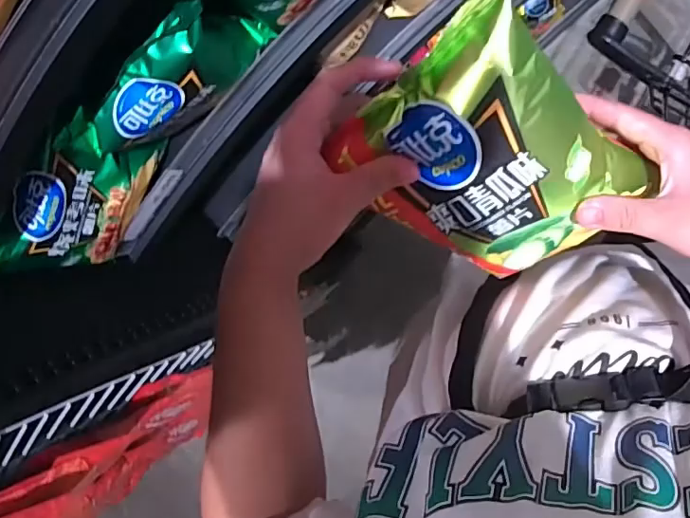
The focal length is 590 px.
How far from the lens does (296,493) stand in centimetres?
39.0

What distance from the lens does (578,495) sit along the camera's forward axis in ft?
0.793

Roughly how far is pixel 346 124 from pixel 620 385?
8.73 inches

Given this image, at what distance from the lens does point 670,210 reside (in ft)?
0.992

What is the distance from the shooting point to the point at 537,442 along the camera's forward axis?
0.886 feet

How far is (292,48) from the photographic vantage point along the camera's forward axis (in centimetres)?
52.2

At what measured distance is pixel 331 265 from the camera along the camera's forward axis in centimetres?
138.9

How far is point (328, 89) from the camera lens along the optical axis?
327 millimetres

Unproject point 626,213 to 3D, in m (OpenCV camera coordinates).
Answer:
(0.161, -0.027, 0.307)

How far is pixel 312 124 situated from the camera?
334 millimetres

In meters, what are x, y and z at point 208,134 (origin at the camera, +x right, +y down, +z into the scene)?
(-0.139, -0.117, 0.554)

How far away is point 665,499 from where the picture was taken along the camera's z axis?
0.221 meters

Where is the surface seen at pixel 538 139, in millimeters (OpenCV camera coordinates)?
(101, -64, 293)
